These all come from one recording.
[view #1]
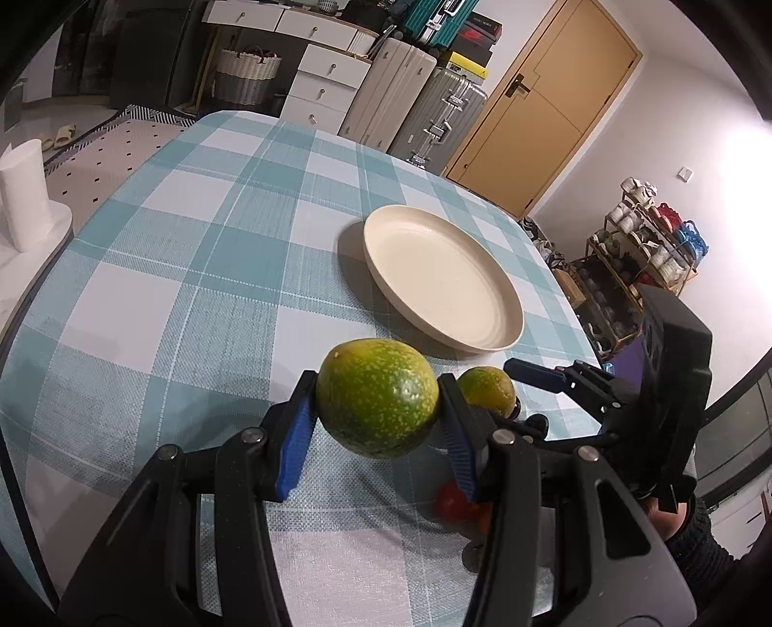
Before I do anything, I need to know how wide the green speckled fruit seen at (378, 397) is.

4.6 cm.

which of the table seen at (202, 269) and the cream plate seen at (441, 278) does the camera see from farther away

The cream plate.

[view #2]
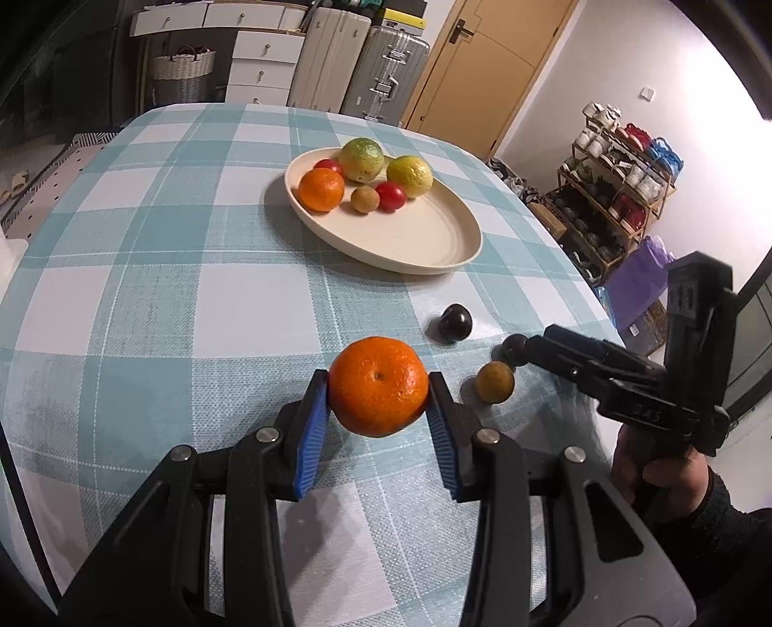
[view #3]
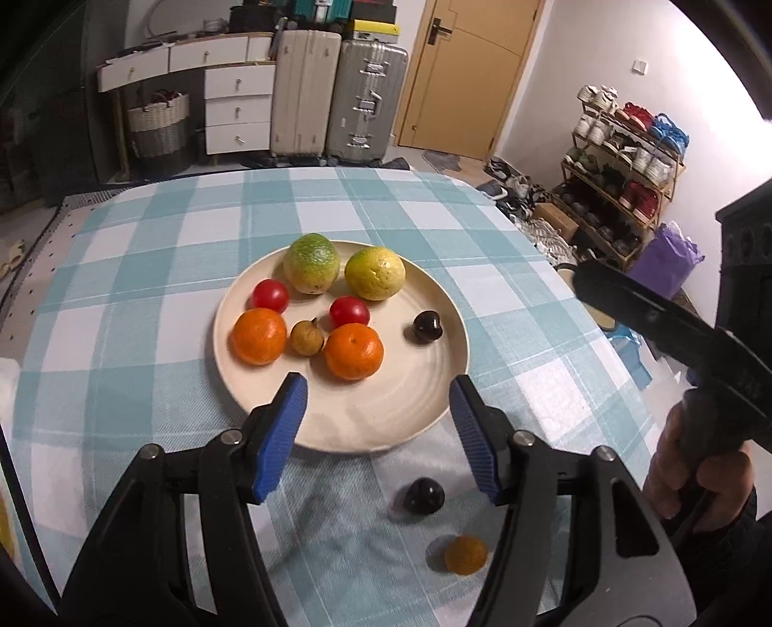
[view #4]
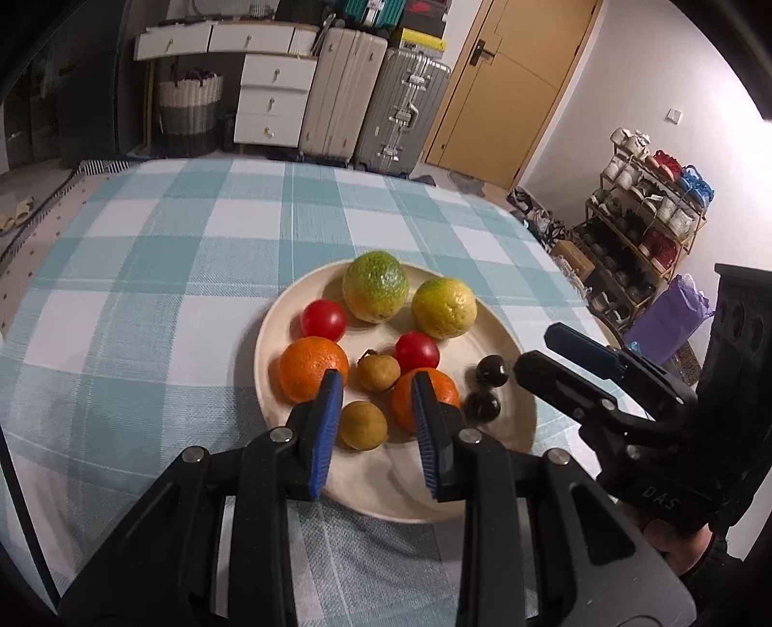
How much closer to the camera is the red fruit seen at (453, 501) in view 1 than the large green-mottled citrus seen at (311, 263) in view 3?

9.0 cm.

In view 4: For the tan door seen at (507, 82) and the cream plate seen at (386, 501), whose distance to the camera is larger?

The tan door.

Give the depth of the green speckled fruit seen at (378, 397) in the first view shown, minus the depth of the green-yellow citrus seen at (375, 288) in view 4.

-10.2 cm.

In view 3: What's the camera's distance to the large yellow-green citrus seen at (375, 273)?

24.0 cm.

